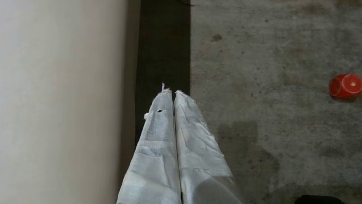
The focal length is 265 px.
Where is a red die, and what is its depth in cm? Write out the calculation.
Location: (345, 86)
Opposite edges: (346, 74), (346, 99)
Span in the image = 99 - 74 = 25 px
Real span: about 6.1 cm
Depth = focal length * real span / span in the image = 265 * 6.1 / 25 = 64.7 cm
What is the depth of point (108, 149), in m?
0.225
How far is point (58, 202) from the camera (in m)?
0.205
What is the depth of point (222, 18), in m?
0.696
